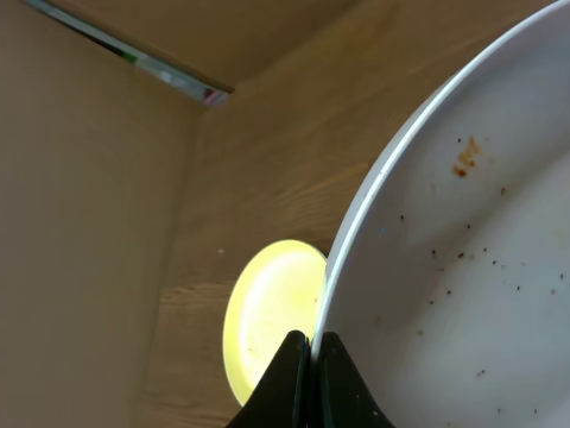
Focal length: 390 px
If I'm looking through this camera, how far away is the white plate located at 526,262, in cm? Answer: Estimated at 12.4cm.
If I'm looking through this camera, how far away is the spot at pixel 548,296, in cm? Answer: Estimated at 13.0cm.
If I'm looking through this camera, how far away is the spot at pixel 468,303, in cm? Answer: Estimated at 12.0cm.
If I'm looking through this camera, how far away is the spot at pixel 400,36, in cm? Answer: Estimated at 43.6cm.
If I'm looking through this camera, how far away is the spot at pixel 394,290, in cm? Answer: Estimated at 10.5cm.
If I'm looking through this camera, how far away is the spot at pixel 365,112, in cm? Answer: Estimated at 44.4cm.
